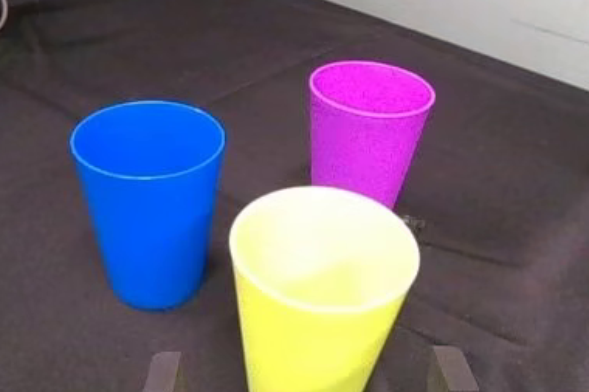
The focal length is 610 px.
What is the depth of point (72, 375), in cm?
25.2
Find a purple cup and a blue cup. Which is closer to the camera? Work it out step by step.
Purple cup: pixel (388, 103), depth ≈ 34.0 cm
Blue cup: pixel (149, 157), depth ≈ 29.3 cm
Depths: 29.3 < 34.0
Answer: blue cup
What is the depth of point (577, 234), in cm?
35.5
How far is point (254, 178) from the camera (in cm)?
38.0
